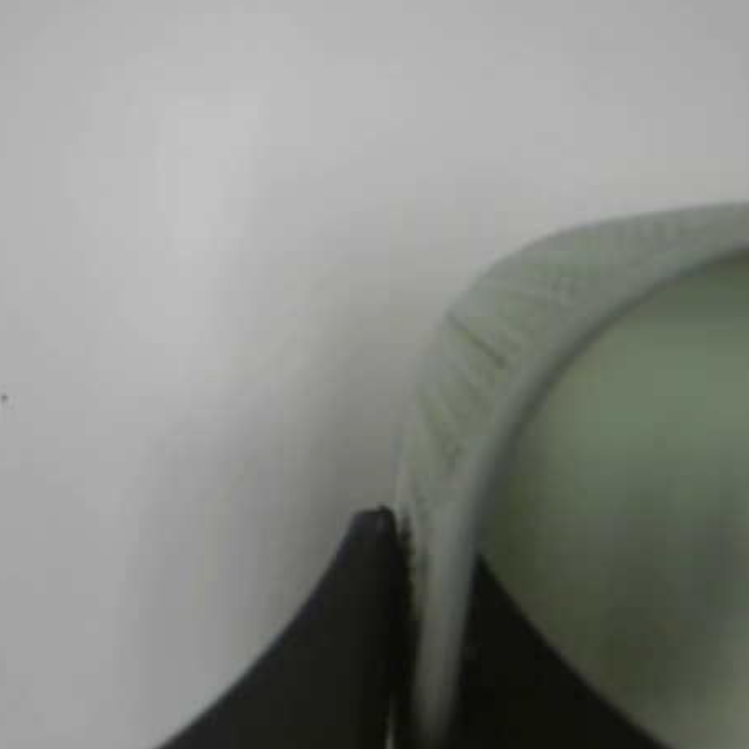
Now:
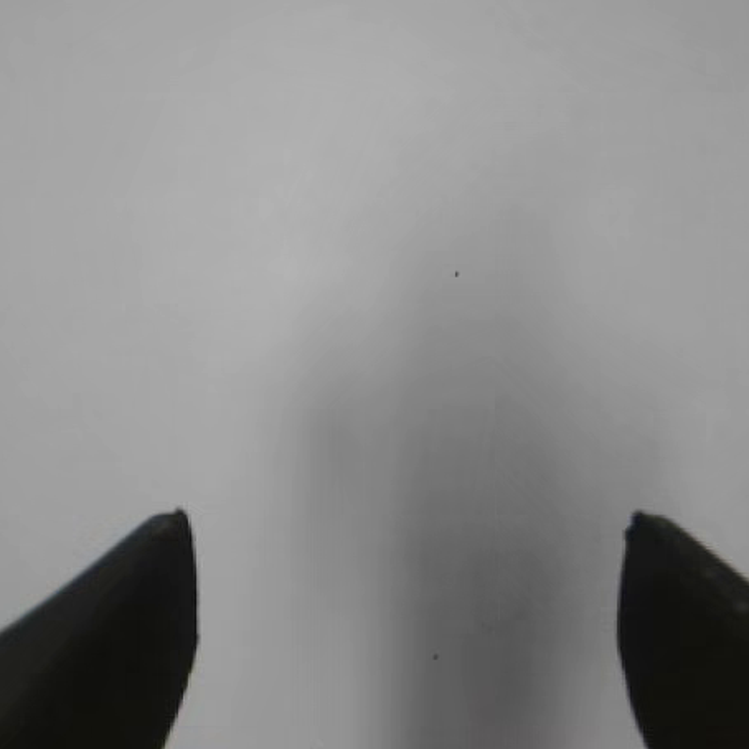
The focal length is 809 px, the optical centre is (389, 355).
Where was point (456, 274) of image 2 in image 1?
[10, 395]
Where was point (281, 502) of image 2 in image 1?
out of view
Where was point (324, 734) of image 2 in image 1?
out of view
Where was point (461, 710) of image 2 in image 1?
out of view
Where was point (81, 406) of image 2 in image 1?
out of view
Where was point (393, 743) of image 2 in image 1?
out of view
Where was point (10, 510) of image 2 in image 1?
out of view
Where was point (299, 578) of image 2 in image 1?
out of view
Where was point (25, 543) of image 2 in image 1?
out of view
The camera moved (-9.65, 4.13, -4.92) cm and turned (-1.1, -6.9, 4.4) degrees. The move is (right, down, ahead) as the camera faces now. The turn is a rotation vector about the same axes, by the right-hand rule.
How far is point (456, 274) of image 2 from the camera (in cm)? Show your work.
Same point in image 1: (10, 395)
Lens distortion: small
With the camera's turn undone = (10, 395) rotated by (1.1, 6.9, -4.4) degrees = (127, 402)
Disparity in x = 127 − 456 = -329 px
Pixels from centre = 127 − 389 = -262 px
Depth = (focal length × move right − pixels from centre × move ahead) / disparity = (809 × (-9.65) − (-262) × (-4.92)) / (-329) = (-7806.85 − 1289.04) / (-329) = -9095.89 / (-329) = 27.6 cm
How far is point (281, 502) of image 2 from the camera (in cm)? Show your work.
Same point in image 1: out of view, so can't triangulate
Depth by eye ≈ 28.6 cm
